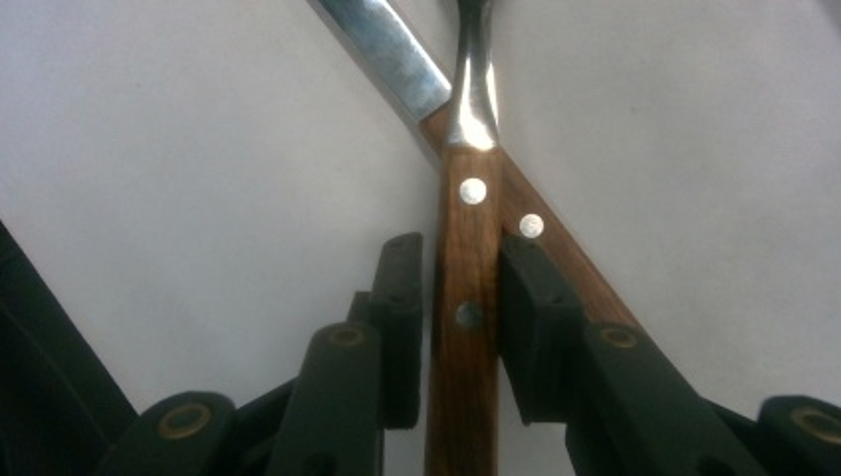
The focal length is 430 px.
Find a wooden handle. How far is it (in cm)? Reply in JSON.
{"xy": [463, 371], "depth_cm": 8.1}
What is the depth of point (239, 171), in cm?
11.4
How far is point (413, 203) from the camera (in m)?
0.115
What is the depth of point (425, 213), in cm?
11.5
